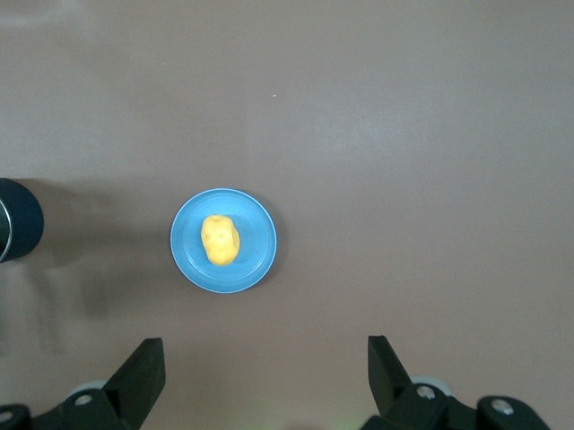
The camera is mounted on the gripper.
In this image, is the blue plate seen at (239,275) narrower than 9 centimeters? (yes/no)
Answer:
no
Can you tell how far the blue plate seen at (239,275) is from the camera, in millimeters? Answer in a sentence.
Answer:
The depth of the blue plate seen at (239,275) is 655 millimeters.
